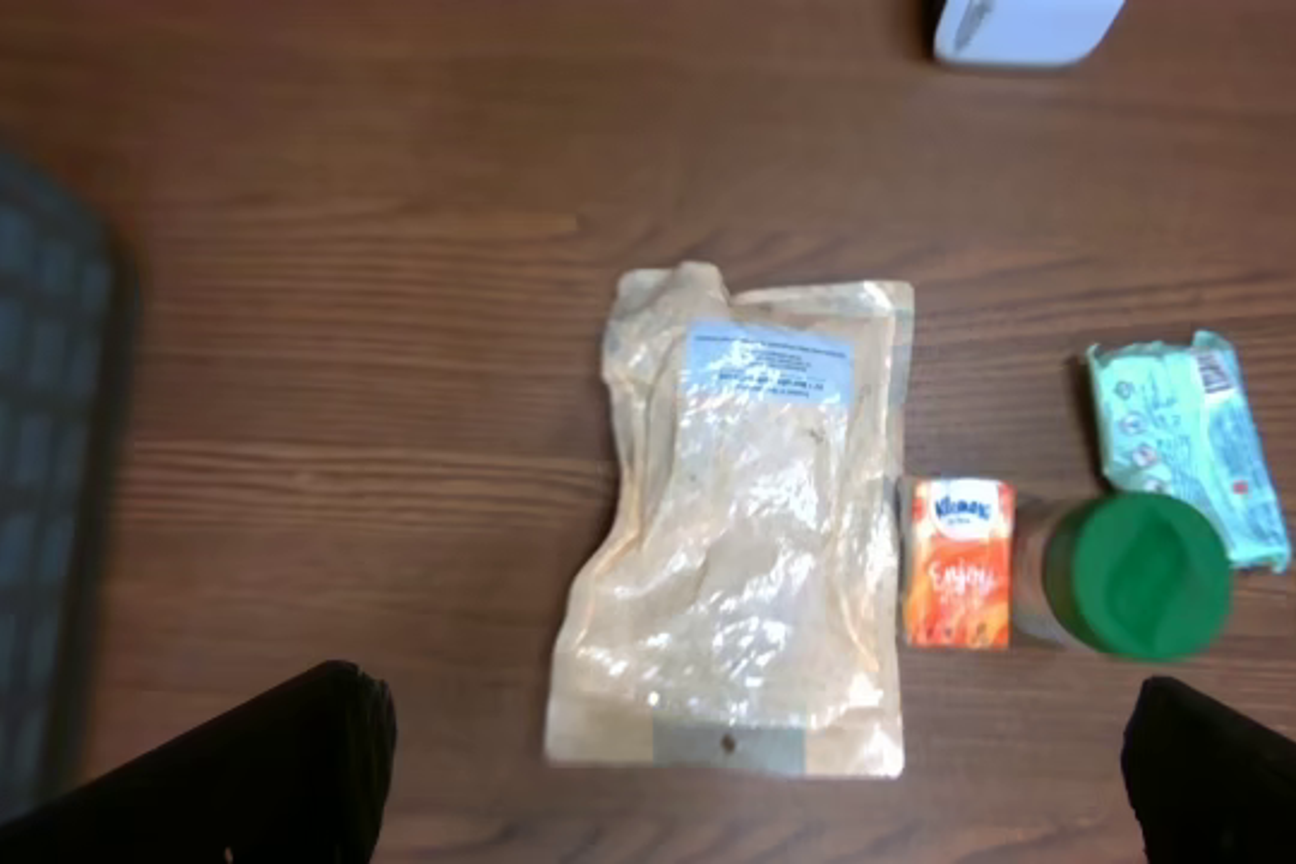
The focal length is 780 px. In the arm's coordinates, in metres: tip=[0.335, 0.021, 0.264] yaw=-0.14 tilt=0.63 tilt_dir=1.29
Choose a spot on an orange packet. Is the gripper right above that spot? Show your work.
Orange packet: pixel (958, 526)
Spot straight below the gripper: (690, 604)
Error right in the image ~ 0.118 m
Error up in the image ~ 0.034 m
Image right, in the arm's axes = (cos(yaw), sin(yaw)) = (cos(-0.14), sin(-0.14)) = (0.990, -0.140)
Image up, in the arm's axes = (-sin(yaw), cos(yaw)) = (0.140, 0.990)
Move = error right * image right + error up * image up = 0.118 * (0.990, -0.140) + 0.034 * (0.140, 0.990) = (0.122, 0.017) m
Goal = tip + move = (0.335, 0.021) + (0.122, 0.017) = (0.457, 0.038) m
Length of the move = sqrt(0.122**2 + 0.017**2) = 0.123 m
Lined up (within 0.02 m)? 0.123 >= 0.02, so no
